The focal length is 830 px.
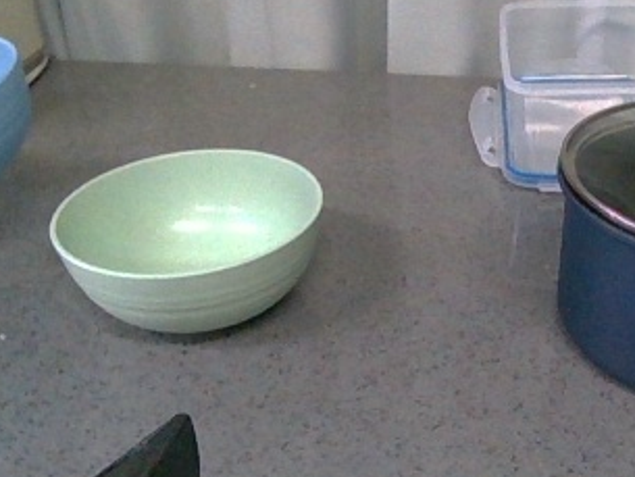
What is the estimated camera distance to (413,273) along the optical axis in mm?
475

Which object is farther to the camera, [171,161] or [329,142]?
[329,142]

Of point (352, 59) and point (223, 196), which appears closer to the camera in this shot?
point (223, 196)

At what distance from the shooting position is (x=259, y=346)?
0.429 metres

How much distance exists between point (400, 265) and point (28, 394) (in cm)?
20.5

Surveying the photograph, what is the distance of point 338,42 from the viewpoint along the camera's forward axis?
0.783 metres

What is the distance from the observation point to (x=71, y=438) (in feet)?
1.262

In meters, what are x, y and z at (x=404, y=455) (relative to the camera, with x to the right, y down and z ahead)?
(0.038, 0.093, 0.353)

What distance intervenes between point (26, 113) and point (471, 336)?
301 mm

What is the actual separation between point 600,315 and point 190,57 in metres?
0.573

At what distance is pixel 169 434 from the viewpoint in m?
0.097

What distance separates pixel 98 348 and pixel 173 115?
0.315 metres

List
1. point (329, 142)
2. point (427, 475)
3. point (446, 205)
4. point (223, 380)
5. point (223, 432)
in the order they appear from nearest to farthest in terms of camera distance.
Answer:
1. point (427, 475)
2. point (223, 432)
3. point (223, 380)
4. point (446, 205)
5. point (329, 142)

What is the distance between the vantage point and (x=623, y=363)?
0.368 metres

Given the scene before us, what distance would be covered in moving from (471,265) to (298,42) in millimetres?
379

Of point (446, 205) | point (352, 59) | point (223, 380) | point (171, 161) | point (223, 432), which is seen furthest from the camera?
point (352, 59)

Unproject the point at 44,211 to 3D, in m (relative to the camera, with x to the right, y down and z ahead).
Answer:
(-0.176, -0.017, 0.579)

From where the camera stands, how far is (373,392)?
0.390m

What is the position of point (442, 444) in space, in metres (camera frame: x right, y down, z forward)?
(0.054, 0.090, 0.356)

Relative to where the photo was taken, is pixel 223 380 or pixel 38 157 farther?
pixel 38 157

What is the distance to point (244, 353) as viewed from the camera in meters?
0.425

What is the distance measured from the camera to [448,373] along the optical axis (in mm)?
397

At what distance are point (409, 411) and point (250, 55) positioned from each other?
1.663 feet
